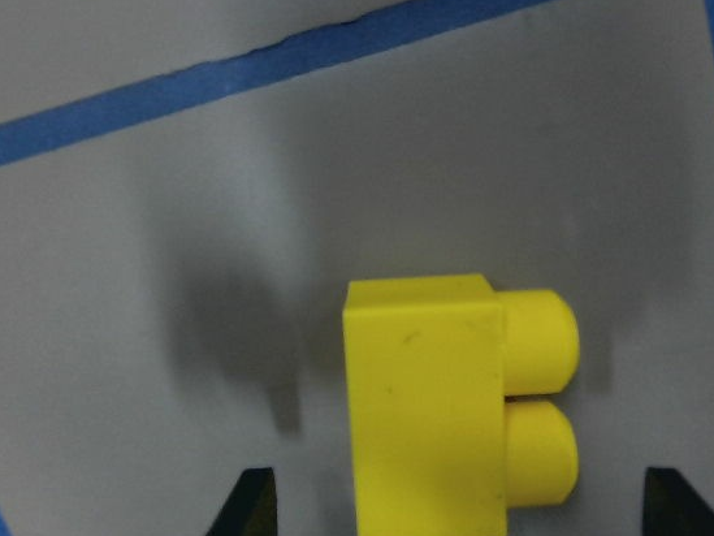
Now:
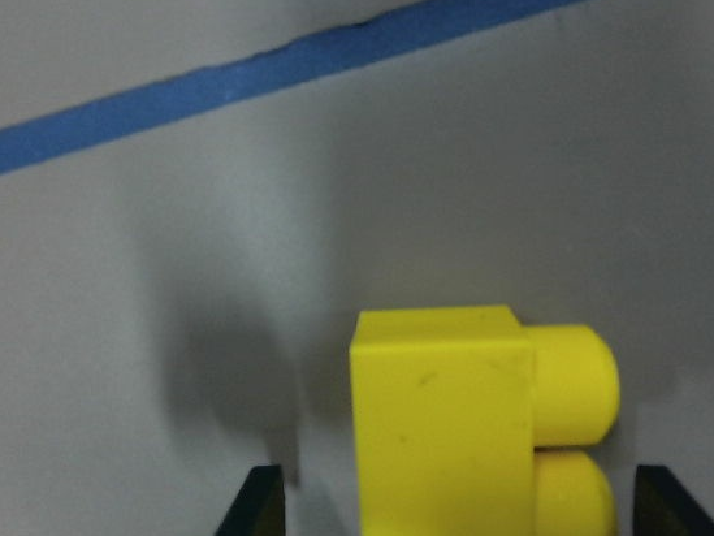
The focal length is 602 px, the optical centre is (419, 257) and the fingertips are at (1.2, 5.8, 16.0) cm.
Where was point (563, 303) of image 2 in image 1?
[531, 270]
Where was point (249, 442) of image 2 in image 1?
[251, 399]
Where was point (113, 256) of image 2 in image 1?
[119, 233]
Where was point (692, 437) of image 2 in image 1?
[643, 385]
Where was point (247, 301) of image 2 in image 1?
[247, 272]
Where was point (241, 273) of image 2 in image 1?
[241, 248]
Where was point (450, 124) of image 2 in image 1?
[429, 109]
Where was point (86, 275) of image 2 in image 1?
[92, 249]
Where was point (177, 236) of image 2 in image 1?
[180, 214]
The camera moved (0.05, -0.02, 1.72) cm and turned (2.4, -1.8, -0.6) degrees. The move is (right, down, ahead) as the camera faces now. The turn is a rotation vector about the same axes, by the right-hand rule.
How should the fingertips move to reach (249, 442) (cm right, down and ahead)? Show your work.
Same point in image 1: (251, 399)
Lens distortion: small
Corrected for the turn = (251, 399) rotated by (-2.4, 1.8, 0.6) degrees = (268, 423)
Parallax in x = 268 - 249 = 19 px
Pixels from centre = 268 - 419 = -151 px
Depth = (focal length * move right - pixels from centre * move ahead) / parallax = (602 * 0.05 - (-151) * 1.72) / 19 = (30.1 - (-259.72)) / 19 = 289.82 / 19 = 15.3 cm
Right of the camera = (x - centre x) * depth / focal length = (249 - 419) * 15.3 / 602 = -4.3 cm
Down from the camera = (y - centre y) * depth / focal length = (442 - 257) * 15.3 / 602 = 4.7 cm
Offset = (right, down, depth) - fingertips = (-4.3, 4.7, 15.3) - (1.2, 5.8, 16.0) = (-5.5, -1.1, -0.7) cm
Between the fingers? no
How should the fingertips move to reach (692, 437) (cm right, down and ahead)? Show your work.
Same point in image 1: (643, 385)
Lens distortion: small
Corrected for the turn = (643, 385) rotated by (-2.4, 1.8, 0.6) degrees = (666, 416)
Parallax in x = 666 - 692 = -26 px
Pixels from centre = 666 - 419 = 247 px
Depth = (focal length * move right - pixels from centre * move ahead) / parallax = (602 * 0.05 - 247 * 1.72) / (-26) = (30.1 - 424.84) / (-26) = -394.74 / (-26) = 15.2 cm
Right of the camera = (x - centre x) * depth / focal length = (692 - 419) * 15.2 / 602 = 6.9 cm
Down from the camera = (y - centre y) * depth / focal length = (437 - 257) * 15.2 / 602 = 4.5 cm
Offset = (right, down, depth) - fingertips = (6.9, 4.5, 15.2) - (1.2, 5.8, 16.0) = (5.7, -1.3, -0.8) cm
Between the fingers? no
